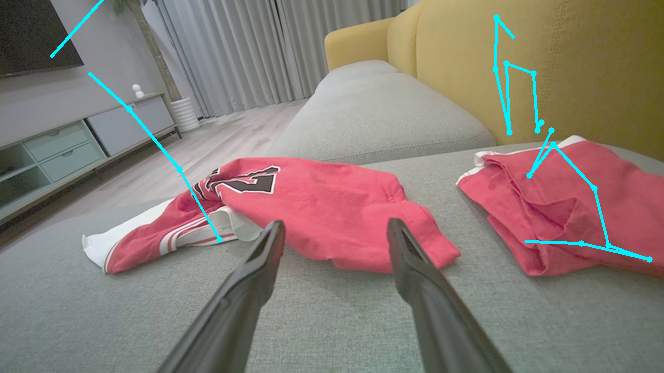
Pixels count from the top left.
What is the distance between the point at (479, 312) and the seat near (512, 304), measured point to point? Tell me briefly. About 2.3 cm.
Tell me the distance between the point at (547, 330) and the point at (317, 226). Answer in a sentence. I get 16.9 cm.
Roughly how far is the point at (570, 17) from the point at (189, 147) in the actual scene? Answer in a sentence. That's roughly 267.8 cm.
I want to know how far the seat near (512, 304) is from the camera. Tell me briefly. About 16.3 cm.
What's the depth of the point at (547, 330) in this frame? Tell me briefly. Roughly 14.6 cm from the viewpoint.
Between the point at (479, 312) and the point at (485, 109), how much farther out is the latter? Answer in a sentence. My estimate is 44.1 cm.
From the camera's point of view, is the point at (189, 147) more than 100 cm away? Yep.
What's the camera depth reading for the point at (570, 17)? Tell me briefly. Estimated at 36.8 cm.
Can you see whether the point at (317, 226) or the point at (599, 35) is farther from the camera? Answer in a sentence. The point at (599, 35) sits farther back.
